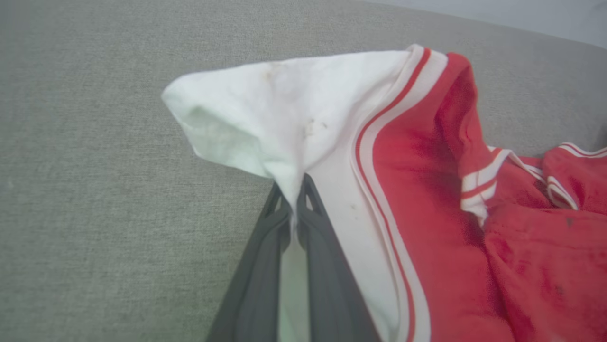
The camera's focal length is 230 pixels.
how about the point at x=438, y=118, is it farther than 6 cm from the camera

yep

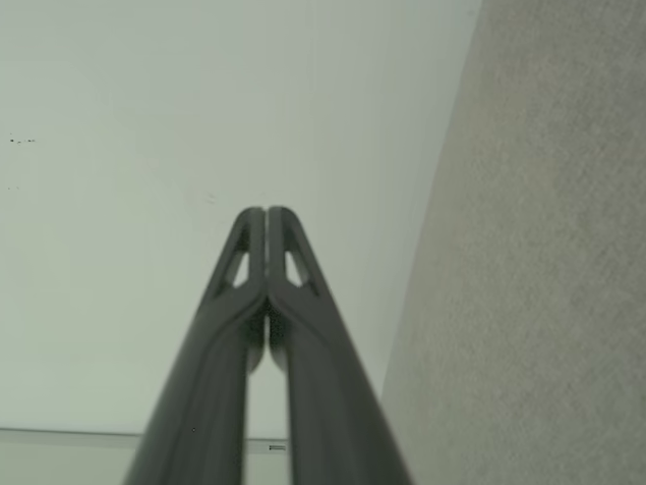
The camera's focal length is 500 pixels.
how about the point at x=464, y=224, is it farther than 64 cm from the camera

nope

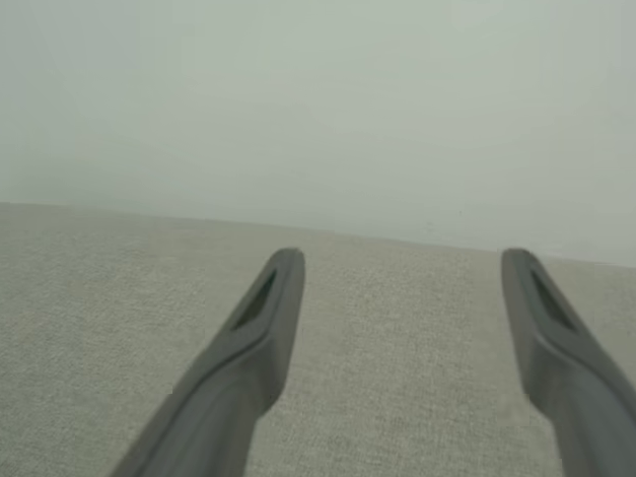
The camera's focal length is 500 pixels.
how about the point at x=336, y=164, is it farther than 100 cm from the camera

nope

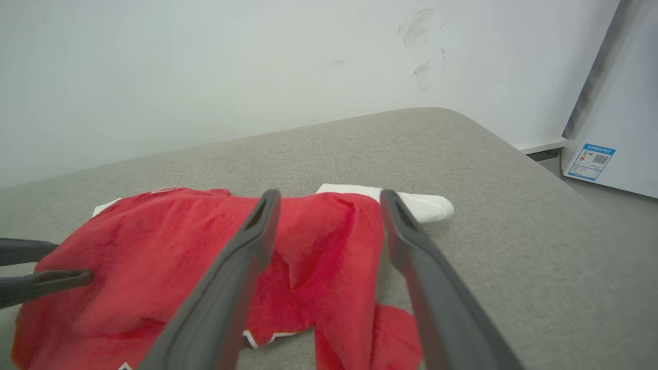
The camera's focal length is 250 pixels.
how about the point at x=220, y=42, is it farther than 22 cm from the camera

yep

